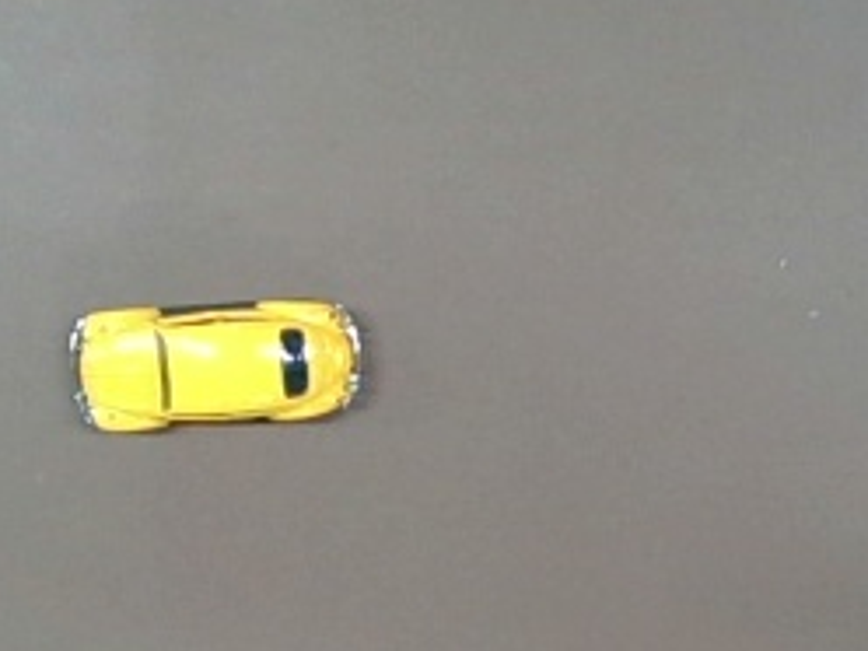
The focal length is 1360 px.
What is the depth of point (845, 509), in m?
0.546
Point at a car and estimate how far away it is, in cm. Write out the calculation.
Pixel: (218, 362)
Opposite edges: (76, 373), (362, 358)
Apparent span = sqrt((362 - 76)^2 + (373 - 358)^2) = 286 px
Actual span: about 11.1 cm
Distance from the camera = focal length * actual span / apparent span = 1360 * 11.1 / 286 = 52.8 cm
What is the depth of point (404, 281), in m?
0.535
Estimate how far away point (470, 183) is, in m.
0.528
